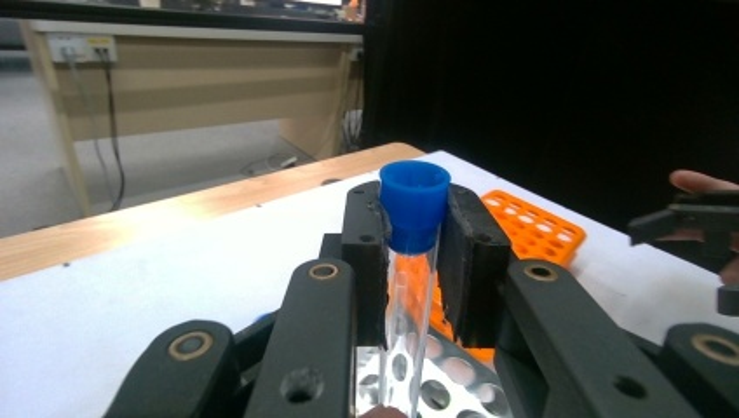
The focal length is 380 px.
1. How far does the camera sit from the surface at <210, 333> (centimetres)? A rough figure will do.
6cm
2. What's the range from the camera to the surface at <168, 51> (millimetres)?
1371mm
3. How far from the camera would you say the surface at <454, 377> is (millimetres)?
217mm
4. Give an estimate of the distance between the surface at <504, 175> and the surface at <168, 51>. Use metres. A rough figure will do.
1.29m
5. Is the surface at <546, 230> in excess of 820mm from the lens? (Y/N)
N
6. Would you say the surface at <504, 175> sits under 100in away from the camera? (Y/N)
Y
